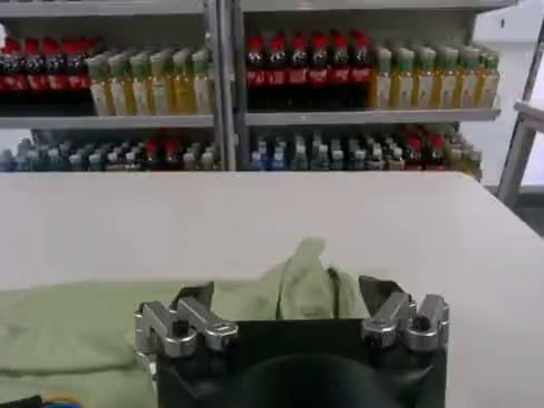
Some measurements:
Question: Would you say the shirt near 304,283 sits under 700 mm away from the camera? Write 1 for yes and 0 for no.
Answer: 1

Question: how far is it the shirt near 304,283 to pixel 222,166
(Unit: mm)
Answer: About 995 mm.

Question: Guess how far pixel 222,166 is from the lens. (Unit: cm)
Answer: The depth is 129.0 cm.

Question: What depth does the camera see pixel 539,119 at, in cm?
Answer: Roughly 101.3 cm from the viewpoint.

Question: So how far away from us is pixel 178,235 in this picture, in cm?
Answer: I'd say 45.1 cm.

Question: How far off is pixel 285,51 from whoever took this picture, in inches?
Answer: That's 48.6 in.

